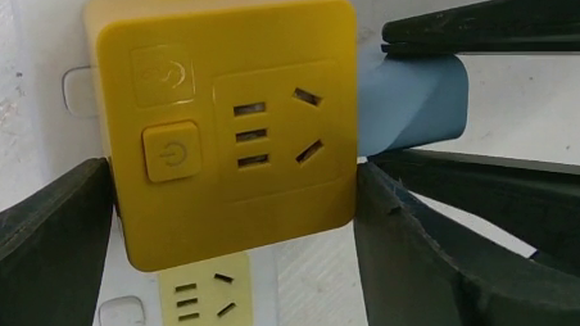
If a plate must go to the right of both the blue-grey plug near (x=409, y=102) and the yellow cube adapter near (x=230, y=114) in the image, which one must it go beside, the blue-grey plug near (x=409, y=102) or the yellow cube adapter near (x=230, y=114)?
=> the blue-grey plug
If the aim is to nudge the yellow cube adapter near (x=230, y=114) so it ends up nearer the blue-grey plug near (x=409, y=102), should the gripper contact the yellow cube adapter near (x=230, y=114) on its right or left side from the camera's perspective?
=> left
